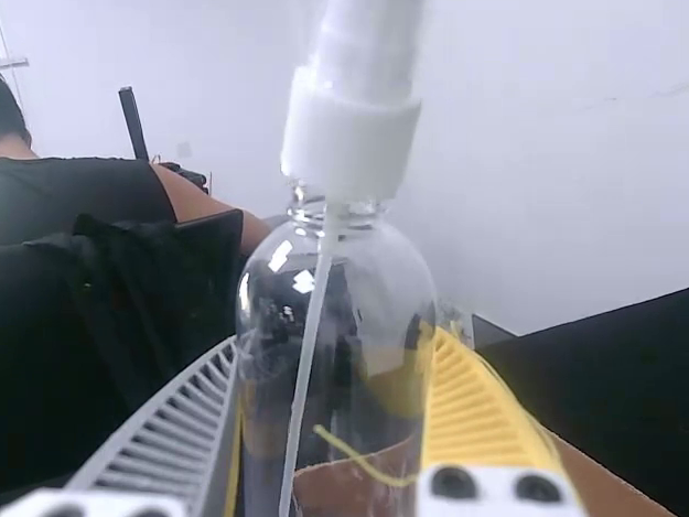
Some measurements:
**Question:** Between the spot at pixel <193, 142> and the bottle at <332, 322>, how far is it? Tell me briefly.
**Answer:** Going straight from the bottle at <332, 322> to the spot at pixel <193, 142> covers 186.1 cm.

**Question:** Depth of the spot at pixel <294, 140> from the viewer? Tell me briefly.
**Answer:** From the viewpoint of this photo, the spot at pixel <294, 140> is 8.7 cm away.

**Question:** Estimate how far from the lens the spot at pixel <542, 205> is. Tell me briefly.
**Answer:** The spot at pixel <542, 205> appears at a camera distance of 97.7 cm.

